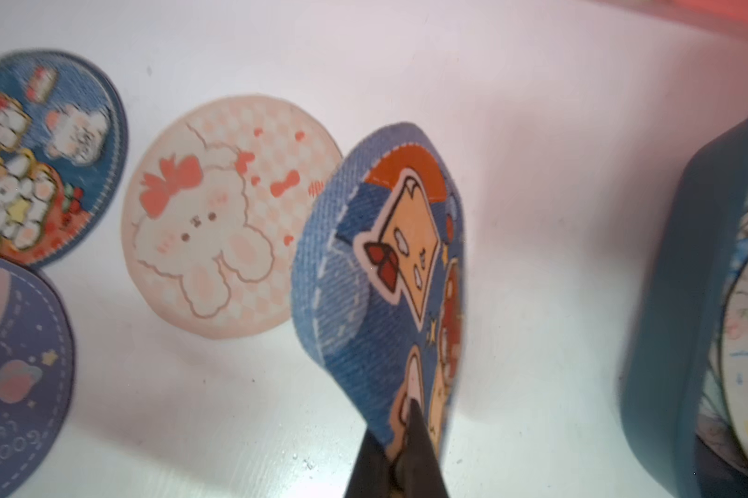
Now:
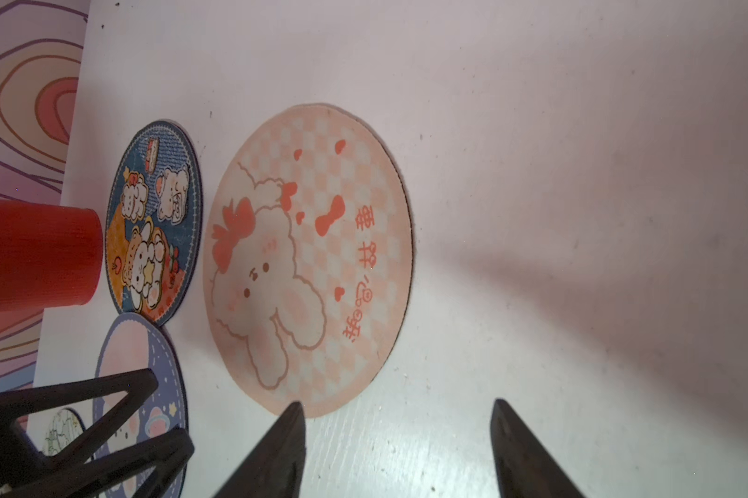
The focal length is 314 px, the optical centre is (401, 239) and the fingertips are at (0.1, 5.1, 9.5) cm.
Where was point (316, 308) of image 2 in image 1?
[264, 250]
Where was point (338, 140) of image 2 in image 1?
[298, 131]
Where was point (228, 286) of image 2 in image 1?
[160, 231]
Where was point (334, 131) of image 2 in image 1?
[295, 123]
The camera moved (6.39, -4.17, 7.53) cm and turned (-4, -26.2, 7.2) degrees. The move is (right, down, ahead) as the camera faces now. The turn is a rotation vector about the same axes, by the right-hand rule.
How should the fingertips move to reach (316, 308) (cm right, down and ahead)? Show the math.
In image 1: (264, 250)
Lens distortion: small
Corrected for the turn = (264, 250) rotated by (4, 26.2, -7.2) degrees = (416, 235)
Shift in x = 416 − 316 = 100 px
Pixels from centre = 416 − 401 = 15 px
Depth = (focal length × move right − pixels from centre × move ahead) ÷ shift = (314 × 6.39 − 15 × 7.53) ÷ 100 = (2006.46 − 112.95) ÷ 100 = 1893.51 ÷ 100 = 18.9 cm
Right of the camera ≈ -5.1 cm
Down from the camera ≈ 3.9 cm
Offset = (right, down, depth) − fingertips = (-5.1, 3.9, 18.9) − (0.1, 5.1, 9.5) = (-5.2, -1.2, 9.4) cm
Between the fingers? no
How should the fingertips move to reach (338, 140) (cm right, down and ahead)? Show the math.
In image 1: (298, 131)
Lens distortion: small
Corrected for the turn = (298, 131) rotated by (4, 26.2, -7.2) degrees = (431, 116)
Shift in x = 431 − 338 = 93 px
Pixels from centre = 431 − 401 = 30 px
Depth = (focal length × move right − pixels from centre × move ahead) ÷ shift = (314 × 6.39 − 30 × 7.53) ÷ 93 = (2006.46 − 225.9) ÷ 93 = 1780.56 ÷ 93 = 19.1 cm
Right of the camera ≈ -3.8 cm
Down from the camera ≈ -5.6 cm
Offset = (right, down, depth) − fingertips = (-3.8, -5.6, 19.1) − (0.1, 5.1, 9.5) = (-3.9, -10.7, 9.6) cm
Between the fingers? no
